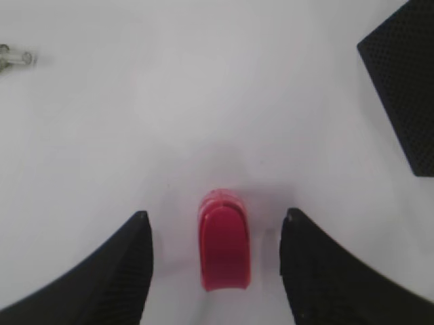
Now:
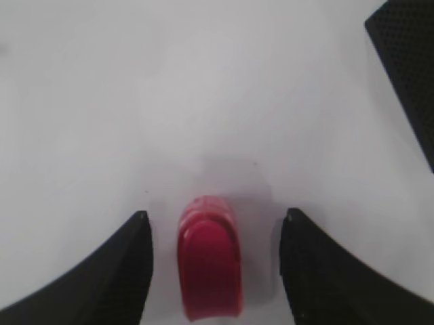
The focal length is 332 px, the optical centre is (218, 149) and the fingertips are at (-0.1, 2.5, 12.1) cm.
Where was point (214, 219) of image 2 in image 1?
[229, 206]
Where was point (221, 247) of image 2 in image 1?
[235, 228]
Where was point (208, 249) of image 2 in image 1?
[224, 230]
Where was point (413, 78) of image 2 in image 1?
[396, 93]
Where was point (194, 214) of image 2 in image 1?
[212, 202]
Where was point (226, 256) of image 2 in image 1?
[238, 236]
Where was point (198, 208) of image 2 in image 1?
[215, 197]
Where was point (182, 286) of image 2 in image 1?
[201, 261]
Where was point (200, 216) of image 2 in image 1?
[217, 203]
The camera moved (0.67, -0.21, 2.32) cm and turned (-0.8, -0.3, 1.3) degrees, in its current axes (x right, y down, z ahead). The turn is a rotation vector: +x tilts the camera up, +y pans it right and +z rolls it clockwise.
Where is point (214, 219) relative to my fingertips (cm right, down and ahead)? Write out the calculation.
Match in image 1: (229, 206)
Lens distortion: small
Without the rotation = (229, 206) rotated by (0.8, 0.3, -1.3) degrees = (232, 201)
Parallax in x = 232 - 214 = 18 px
Pixels from centre = 232 - 218 = 14 px
Depth = (focal length * move right - pixels from centre * move ahead) / parallax = (332 * 0.67 - 14 * 2.32) / 18 = (222.44 - 32.48) / 18 = 189.96 / 18 = 10.6 cm
Right of the camera = (x - centre x) * depth / focal length = (214 - 218) * 10.6 / 332 = -0.1 cm
Down from the camera = (y - centre y) * depth / focal length = (219 - 149) * 10.6 / 332 = 2.2 cm
Offset = (right, down, depth) - fingertips = (-0.1, 2.2, 10.6) - (-0.1, 2.5, 12.1) = (0.0, -0.3, -1.5) cm
Between the fingers? yes
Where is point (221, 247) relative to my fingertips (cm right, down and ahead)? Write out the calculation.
Match in image 1: (235, 228)
Lens distortion: small
Without the rotation = (235, 228) rotated by (0.8, 0.3, -1.3) degrees = (238, 223)
Parallax in y = 223 - 247 = -24 px
Pixels from centre = 223 - 149 = 74 px
Depth = (focal length * move down - pixels from centre * move ahead) / parallax = (332 * (-0.21) - 74 * 2.32) / (-24) = (-69.72 - 171.68) / (-24) = -241.4 / (-24) = 10.1 cm
Right of the camera = (x - centre x) * depth / focal length = (221 - 218) * 10.1 / 332 = 0.1 cm
Down from the camera = (y - centre y) * depth / focal length = (247 - 149) * 10.1 / 332 = 3.0 cm
Offset = (right, down, depth) - fingertips = (0.1, 3.0, 10.1) - (-0.1, 2.5, 12.1) = (0.2, 0.5, -2.0) cm
Between the fingers? yes
